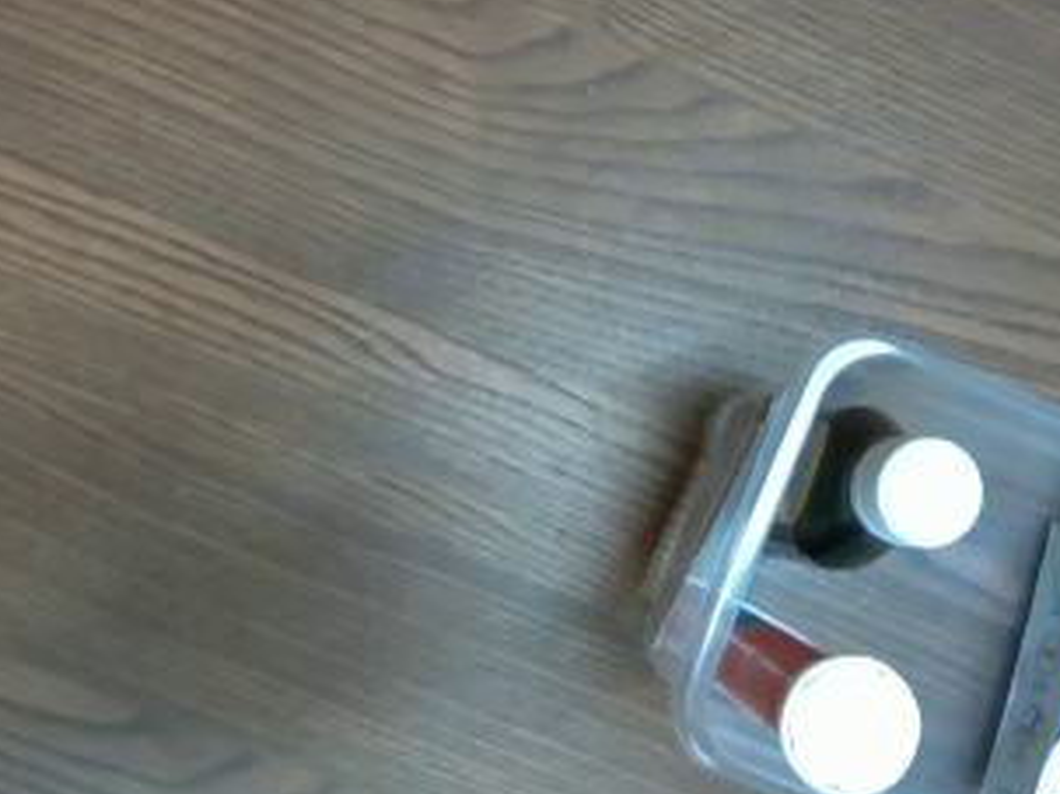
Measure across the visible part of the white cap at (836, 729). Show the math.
True size ≈ 3.4 cm
Endpoints: (781, 729), (918, 729)
Apparent size = 918 - 781 = 137 px
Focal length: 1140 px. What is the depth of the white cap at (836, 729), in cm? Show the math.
Distance = focal length * true size / apparent size = 1140 * 3.4 / 137 = 28.3 cm
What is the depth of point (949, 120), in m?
0.425
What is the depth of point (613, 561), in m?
0.412
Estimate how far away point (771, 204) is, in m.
0.418
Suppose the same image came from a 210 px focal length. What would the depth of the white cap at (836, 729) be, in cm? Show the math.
Distance = focal length * true size / apparent size = 210 * 3.4 / 137 = 5.2 cm
